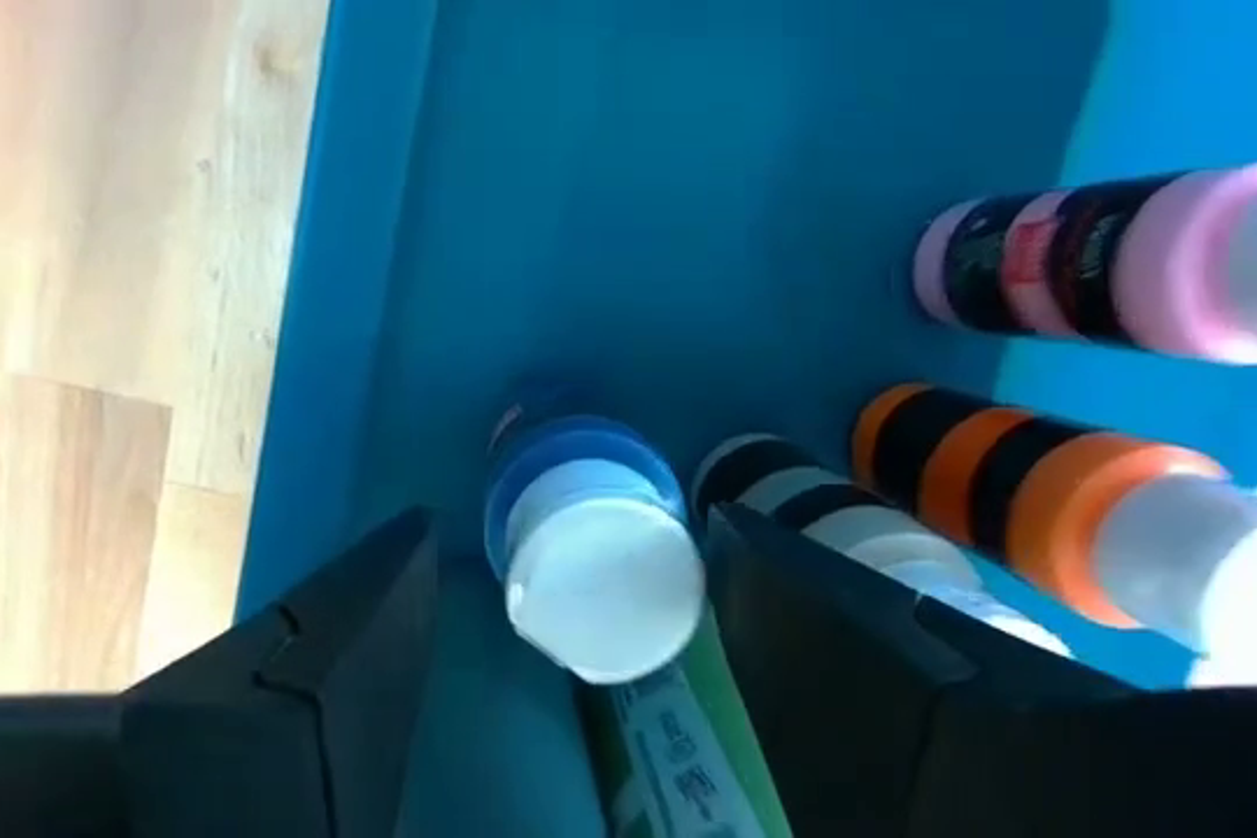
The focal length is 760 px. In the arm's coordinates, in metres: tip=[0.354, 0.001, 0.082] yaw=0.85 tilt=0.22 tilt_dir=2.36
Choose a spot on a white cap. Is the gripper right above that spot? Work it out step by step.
White cap: at (1181, 543)
Where the gripper would land: (591, 542)
Error right in the image ≈ 0.093 m
Error up in the image ≈ -0.002 m
Image right, in the arm's axes = (cos(yaw), sin(yaw)) = (cos(0.85), sin(0.85)) = (0.660, 0.751)
Image up, in the arm's axes = (-sin(yaw), cos(yaw)) = (-0.751, 0.660)
Move = error right × image right + error up × image up = 0.093 × (0.660, 0.751) + (-0.002) × (-0.751, 0.660) = (0.063, 0.069) m
New position = tip + move = (0.354, 0.001) + (0.063, 0.069) = (0.417, 0.070) m
Distance to move = √(0.063² + 0.069²) = 0.093 m
Lined up (within 0.02 m)? 0.093 ≥ 0.02, so no
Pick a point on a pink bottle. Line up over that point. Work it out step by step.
Pink bottle: at (1118, 264)
Where the gripper would land: (591, 542)
Error right in the image ≈ 0.097 m
Error up in the image ≈ 0.041 m
Image right, in the arm's axes = (cos(yaw), sin(yaw)) = (cos(0.85), sin(0.85)) = (0.660, 0.751)
Image up, in the arm's axes = (-sin(yaw), cos(yaw)) = (-0.751, 0.660)
Move = error right × image right + error up × image up = 0.097 × (0.660, 0.751) + 0.041 × (-0.751, 0.660) = (0.033, 0.100) m
New position = tip + move = (0.354, 0.001) + (0.033, 0.100) = (0.387, 0.101) m
Distance to move = √(0.033² + 0.100²) = 0.105 m
Lined up already (within 0.02 m)? 0.105 ≥ 0.02, so no
